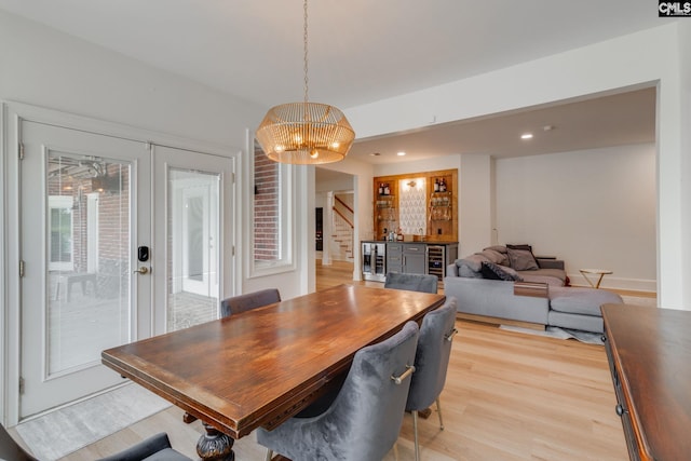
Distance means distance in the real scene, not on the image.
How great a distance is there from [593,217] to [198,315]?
23.6 feet

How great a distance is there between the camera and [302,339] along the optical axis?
1.53m

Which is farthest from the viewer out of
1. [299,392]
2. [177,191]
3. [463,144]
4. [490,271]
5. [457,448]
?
[463,144]

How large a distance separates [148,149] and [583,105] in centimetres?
486

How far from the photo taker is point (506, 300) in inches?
156

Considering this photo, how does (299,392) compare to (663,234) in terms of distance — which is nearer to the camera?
(299,392)

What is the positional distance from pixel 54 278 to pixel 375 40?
2.97 metres

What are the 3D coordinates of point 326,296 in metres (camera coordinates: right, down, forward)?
(-0.14, 0.50, 2.43)

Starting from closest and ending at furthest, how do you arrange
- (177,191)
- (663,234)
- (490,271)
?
(663,234) < (177,191) < (490,271)

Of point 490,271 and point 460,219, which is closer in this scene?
point 490,271

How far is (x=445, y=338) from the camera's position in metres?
1.68

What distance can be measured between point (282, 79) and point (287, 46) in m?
0.60

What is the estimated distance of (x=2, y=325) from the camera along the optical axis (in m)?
2.06

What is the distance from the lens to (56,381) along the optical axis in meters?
2.29

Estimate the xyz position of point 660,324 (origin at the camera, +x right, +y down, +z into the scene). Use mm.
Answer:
(1326, 396, 1340)

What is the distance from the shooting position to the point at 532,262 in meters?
5.96

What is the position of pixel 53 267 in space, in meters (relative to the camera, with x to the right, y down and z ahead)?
(-2.11, 0.27, 2.30)

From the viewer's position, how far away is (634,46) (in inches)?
95.9

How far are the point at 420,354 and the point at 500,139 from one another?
4969 mm

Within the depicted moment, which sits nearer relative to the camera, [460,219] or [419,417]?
[419,417]

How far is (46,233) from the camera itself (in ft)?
7.41

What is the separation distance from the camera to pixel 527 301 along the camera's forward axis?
384 centimetres

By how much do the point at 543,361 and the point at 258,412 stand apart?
305 centimetres
